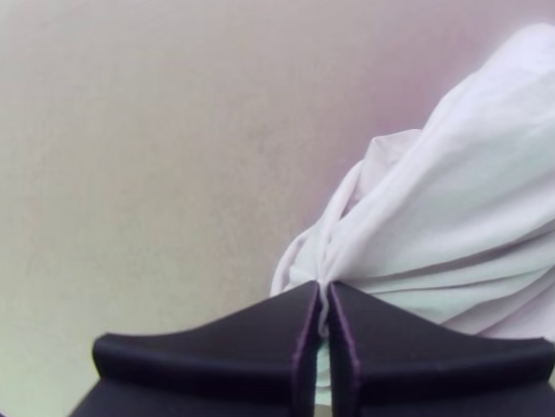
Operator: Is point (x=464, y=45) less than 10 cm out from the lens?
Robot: Nope.
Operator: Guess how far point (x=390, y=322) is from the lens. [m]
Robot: ~0.062 m.
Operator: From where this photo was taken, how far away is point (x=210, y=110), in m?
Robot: ~0.196 m.
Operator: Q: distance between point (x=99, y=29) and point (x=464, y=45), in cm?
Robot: ~27.2 cm.
